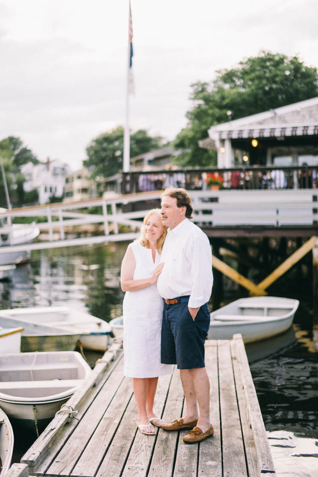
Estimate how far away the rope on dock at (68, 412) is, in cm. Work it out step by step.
Edge pixels: (56, 413), (77, 413)
True span ≈ 19.4 cm
Span in the image = 77 − 56 = 21 px
Focal length ≈ 510 px
Distance from the camera = focal length × true span / span in the image = 510 × 19.4 / 21 = 471.1 cm
